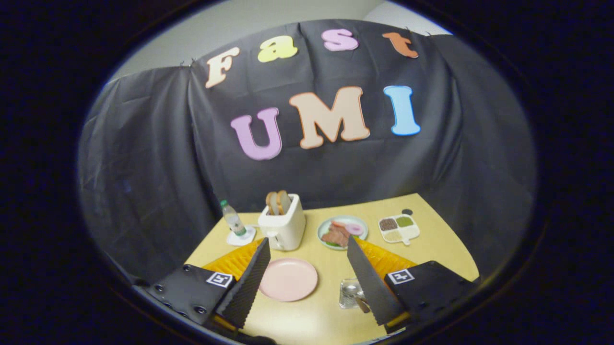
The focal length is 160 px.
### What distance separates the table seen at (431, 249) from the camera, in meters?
0.382 meters

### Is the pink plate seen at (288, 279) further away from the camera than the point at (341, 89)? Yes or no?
no

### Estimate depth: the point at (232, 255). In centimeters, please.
10.0 centimeters

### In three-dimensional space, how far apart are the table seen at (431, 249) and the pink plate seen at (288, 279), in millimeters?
519 millimeters

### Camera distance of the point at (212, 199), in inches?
36.0 inches

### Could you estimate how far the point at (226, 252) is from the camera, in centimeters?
54.5 centimeters

